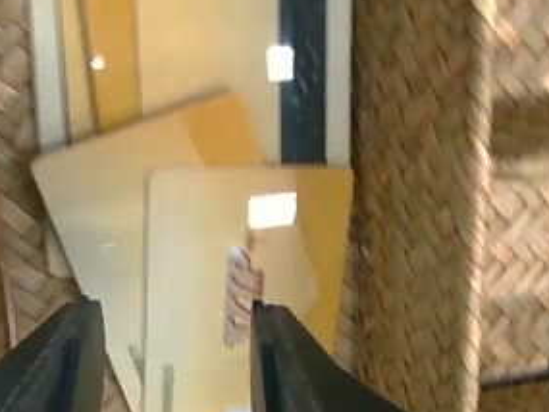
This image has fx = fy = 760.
Measured in 3D, the distance from the point at 426,16 to the point at 72,293 is 10.9 centimetres.
Seen from the camera, of the point at 440,241 and the point at 72,293 the further one is the point at 72,293.
The range from the camera to the point at 6,364 is 10.4 centimetres.
The real-world distance between the point at 351,70 and the point at 6,364 is approximately 12.4 centimetres.
